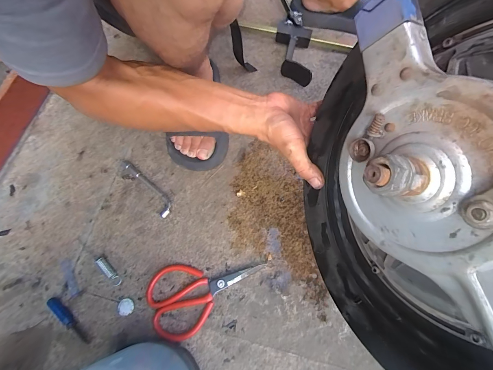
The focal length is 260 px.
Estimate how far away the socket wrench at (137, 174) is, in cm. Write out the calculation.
Edge pixels: (121, 162), (170, 212)
True span across the view ≈ 13.2 cm
Span in pixels = √((170 - 121)² + (212 - 162)²) = 70 px
Distance from the camera = focal length · true span / span in pixels = 260 · 13.2 / 70 = 49.0 cm
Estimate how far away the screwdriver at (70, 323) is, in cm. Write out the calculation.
Edge pixels: (50, 298), (88, 343)
True span across the view ≈ 9.6 cm
Span in pixels = √((88 - 50)² + (343 - 298)²) = 59 px
Distance from the camera = focal length · true span / span in pixels = 260 · 9.6 / 59 = 42.3 cm
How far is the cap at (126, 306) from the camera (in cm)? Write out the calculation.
Edge pixels: (126, 298), (126, 316)
True span across the view ≈ 2.9 cm
Span in pixels = 316 - 298 = 18 px
Distance from the camera = focal length · true span / span in pixels = 260 · 2.9 / 18 = 41.9 cm
